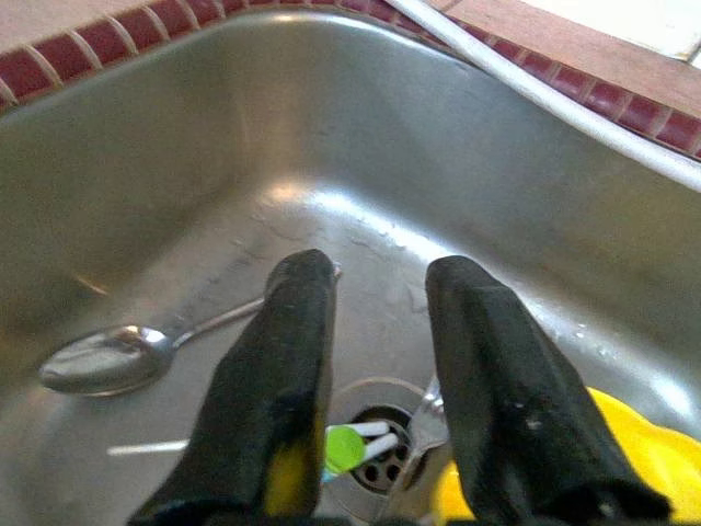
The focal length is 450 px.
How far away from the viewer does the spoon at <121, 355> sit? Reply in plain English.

The distance from the camera to the spoon at <121, 355> is 0.257 meters.

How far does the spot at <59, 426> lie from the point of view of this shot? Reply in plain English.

From the viewpoint of this photo, the spot at <59, 426> is 0.240 meters away.

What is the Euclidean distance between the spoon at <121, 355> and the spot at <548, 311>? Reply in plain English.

distance from the spoon at <121, 355> to the spot at <548, 311> is roughly 0.273 meters

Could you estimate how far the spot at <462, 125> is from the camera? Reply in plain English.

The camera is separated from the spot at <462, 125> by 0.248 meters.

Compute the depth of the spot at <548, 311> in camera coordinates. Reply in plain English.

The spot at <548, 311> sits 0.292 meters from the camera.

